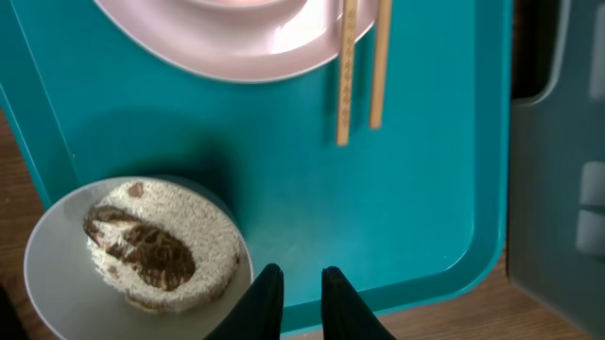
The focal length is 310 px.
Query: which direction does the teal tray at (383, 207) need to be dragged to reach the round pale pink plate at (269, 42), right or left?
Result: Left.
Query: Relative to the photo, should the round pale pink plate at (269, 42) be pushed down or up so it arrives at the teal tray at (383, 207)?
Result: Down.
